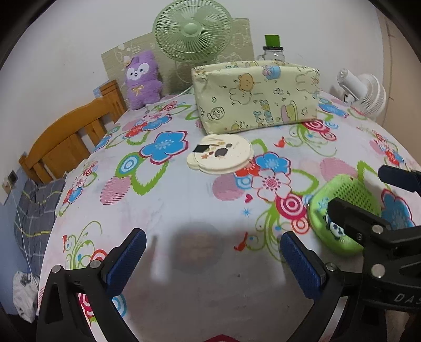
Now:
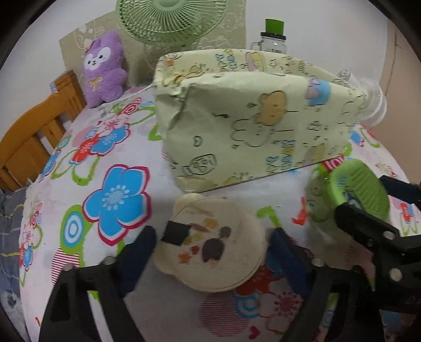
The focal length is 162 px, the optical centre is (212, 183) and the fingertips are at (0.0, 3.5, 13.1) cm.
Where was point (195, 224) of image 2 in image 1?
[212, 144]
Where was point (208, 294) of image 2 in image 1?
[218, 176]
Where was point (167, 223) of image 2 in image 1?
[196, 145]
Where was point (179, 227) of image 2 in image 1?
[203, 146]
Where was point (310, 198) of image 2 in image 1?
[288, 137]
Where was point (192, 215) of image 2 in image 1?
[211, 141]
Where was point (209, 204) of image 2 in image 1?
[221, 136]
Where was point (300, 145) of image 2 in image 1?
[273, 103]
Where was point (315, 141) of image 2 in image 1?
[283, 102]
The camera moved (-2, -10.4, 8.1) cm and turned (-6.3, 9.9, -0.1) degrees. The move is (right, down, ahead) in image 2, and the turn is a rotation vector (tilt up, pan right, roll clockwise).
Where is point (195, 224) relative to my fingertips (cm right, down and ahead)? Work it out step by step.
Same point in image 1: (212, 144)
Lens distortion: small
With the camera's turn undone = (212, 144) rotated by (6.3, -9.9, 0.1) degrees = (183, 124)
Shift in y = 124 - 224 = -100 px
Pixels from centre = 124 - 183 = -59 px
Depth = (focal length * move down - pixels from centre * move ahead) / shift = (162 * (-10.4) - (-59) * 8.1) / (-100) = (-1684.8 - (-477.9)) / (-100) = -1206.9 / (-100) = 12.1 cm
Right of the camera = (x - centre x) * depth / focal length = (195 - 212) * 12.1 / 162 = -1.3 cm
Down from the camera = (y - centre y) * depth / focal length = (224 - 183) * 12.1 / 162 = 3.1 cm
From the fingertips = (right, down, depth) - fingertips = (-1.3, 3.1, 12.1) - (0.0, 3.5, 13.1) = (-1.3, -0.4, -1.0) cm
Between the fingers? yes
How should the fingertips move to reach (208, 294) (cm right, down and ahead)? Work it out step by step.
Same point in image 1: (218, 176)
Lens distortion: too large to triangulate
Estimated depth: about 9.3 cm
Right of the camera: about -0.2 cm
Down from the camera: about 7.6 cm
From the fingertips = (right, down, depth) - fingertips = (-0.2, 7.6, 9.3) - (0.0, 3.5, 13.1) = (-0.2, 4.1, -3.8) cm
Between the fingers? no
